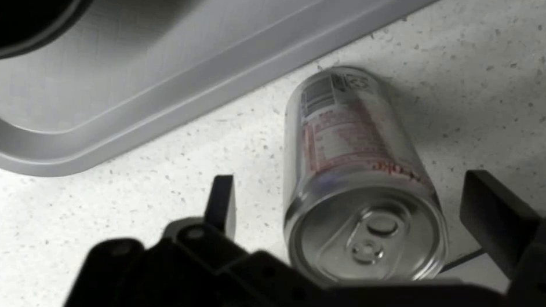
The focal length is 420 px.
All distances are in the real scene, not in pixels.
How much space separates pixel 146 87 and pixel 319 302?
174 mm

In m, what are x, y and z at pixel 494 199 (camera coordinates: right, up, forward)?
(0.070, -0.015, 0.135)

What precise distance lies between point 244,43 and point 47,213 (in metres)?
0.173

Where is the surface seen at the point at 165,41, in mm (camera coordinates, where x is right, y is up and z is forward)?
(-54, 56, 211)

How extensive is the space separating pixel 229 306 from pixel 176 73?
152 millimetres

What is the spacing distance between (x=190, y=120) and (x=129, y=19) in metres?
0.057

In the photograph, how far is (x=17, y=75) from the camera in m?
0.221

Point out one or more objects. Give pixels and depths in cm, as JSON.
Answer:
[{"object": "silver Coke can", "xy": [346, 134], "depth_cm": 15.8}]

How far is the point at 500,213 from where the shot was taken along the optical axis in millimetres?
132

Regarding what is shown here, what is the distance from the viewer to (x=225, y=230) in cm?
12.3

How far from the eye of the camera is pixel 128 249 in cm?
10.6

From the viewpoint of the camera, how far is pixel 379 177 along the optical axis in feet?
0.444

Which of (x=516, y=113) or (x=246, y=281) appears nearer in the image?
(x=246, y=281)

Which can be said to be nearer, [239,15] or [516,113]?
[239,15]

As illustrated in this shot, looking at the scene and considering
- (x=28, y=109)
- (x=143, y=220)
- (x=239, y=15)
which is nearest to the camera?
(x=239, y=15)

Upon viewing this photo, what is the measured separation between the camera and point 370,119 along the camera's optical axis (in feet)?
0.556

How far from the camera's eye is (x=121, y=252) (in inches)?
4.13

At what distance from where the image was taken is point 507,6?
20.3 cm
